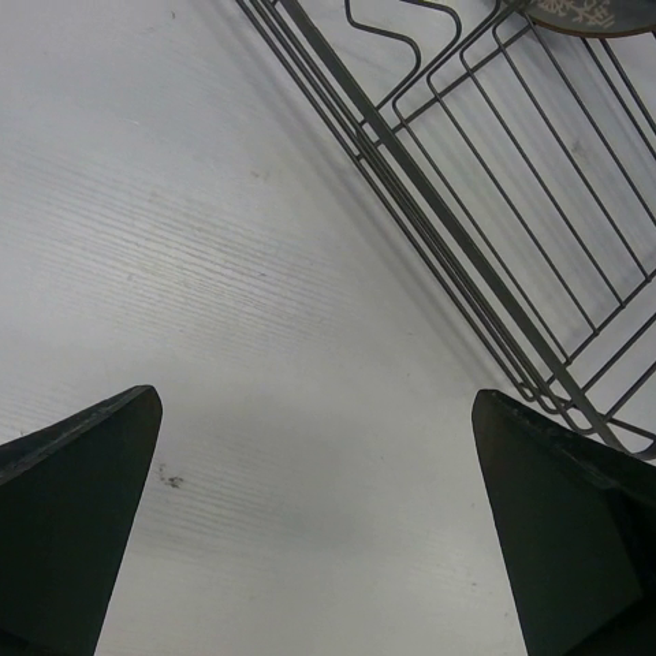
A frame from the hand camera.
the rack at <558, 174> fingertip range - 0.305 m.
